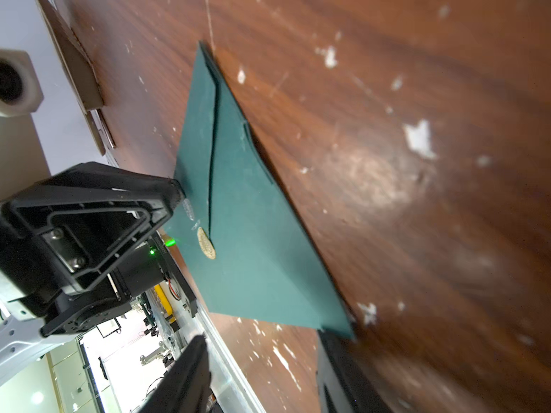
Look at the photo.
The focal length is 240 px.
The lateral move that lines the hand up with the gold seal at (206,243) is 3 cm left.
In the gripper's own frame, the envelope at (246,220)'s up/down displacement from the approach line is 3 cm up.
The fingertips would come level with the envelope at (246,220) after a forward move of 4 cm.
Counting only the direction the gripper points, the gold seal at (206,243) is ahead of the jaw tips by 8 cm.
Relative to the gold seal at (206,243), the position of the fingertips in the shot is lower.
